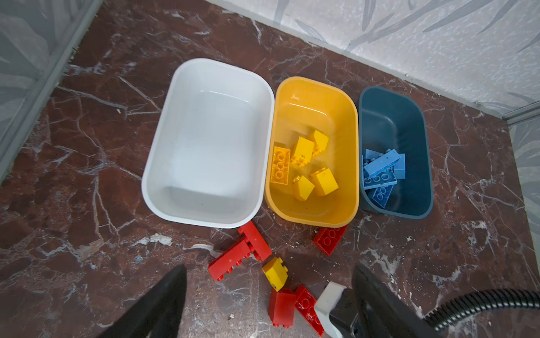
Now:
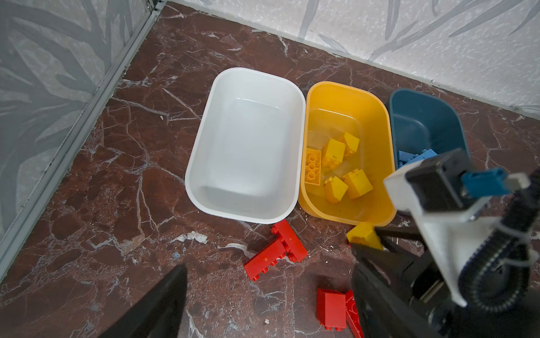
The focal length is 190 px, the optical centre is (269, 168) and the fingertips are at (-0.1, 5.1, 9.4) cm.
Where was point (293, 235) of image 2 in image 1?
[258, 235]
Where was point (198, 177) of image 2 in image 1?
[161, 178]
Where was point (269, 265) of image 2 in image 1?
[234, 265]
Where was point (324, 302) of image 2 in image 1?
[275, 301]
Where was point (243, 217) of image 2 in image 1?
[204, 223]
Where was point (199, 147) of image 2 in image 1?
[159, 145]
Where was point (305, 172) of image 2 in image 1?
[273, 171]
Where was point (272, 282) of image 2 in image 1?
[238, 280]
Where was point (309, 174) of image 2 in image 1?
[277, 173]
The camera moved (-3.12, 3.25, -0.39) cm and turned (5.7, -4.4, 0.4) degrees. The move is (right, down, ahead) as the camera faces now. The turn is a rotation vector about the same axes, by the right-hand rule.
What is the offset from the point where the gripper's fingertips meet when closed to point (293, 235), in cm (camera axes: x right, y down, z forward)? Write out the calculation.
Match in image 1: (258, 235)
Lens distortion: small
With the camera's turn undone = (258, 235) rotated by (-5.7, 4.4, -0.4) degrees = (273, 257)
Disparity in y = 257 - 235 = 22 px
Pixels from centre = 257 - 168 = 89 px
Depth = (focal length * move down - pixels from centre * move ahead) / disparity = (190 * 3.25 - 89 * (-0.39)) / 22 = (617.5 - (-34.71)) / 22 = 652.21 / 22 = 29.6 cm
Right of the camera ≈ 3.9 cm
Down from the camera ≈ 9.9 cm
From the fingertips = (right, down, depth) - fingertips = (3.9, 9.9, 29.6) - (-0.1, 5.1, 9.4) = (4.0, 4.8, 20.2) cm
Between the fingers? no
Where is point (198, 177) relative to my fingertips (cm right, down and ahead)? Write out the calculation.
Match in image 1: (161, 178)
Lens distortion: small
With the camera's turn undone = (161, 178) rotated by (-5.7, 4.4, -0.4) degrees = (179, 197)
Disparity in y = 197 - 177 = 20 px
Pixels from centre = 197 - 168 = 29 px
Depth = (focal length * move down - pixels from centre * move ahead) / disparity = (190 * 3.25 - 29 * (-0.39)) / 20 = (617.5 - (-11.31)) / 20 = 628.81 / 20 = 31.4 cm
Right of the camera = (x - centre x) * depth / focal length = (198 - 269) * 31.4 / 190 = -11.7 cm
Down from the camera = (y - centre y) * depth / focal length = (177 - 168) * 31.4 / 190 = 1.5 cm
From the fingertips = (right, down, depth) - fingertips = (-11.7, 1.5, 31.4) - (-0.1, 5.1, 9.4) = (-11.6, -3.6, 22.0) cm
Between the fingers? no
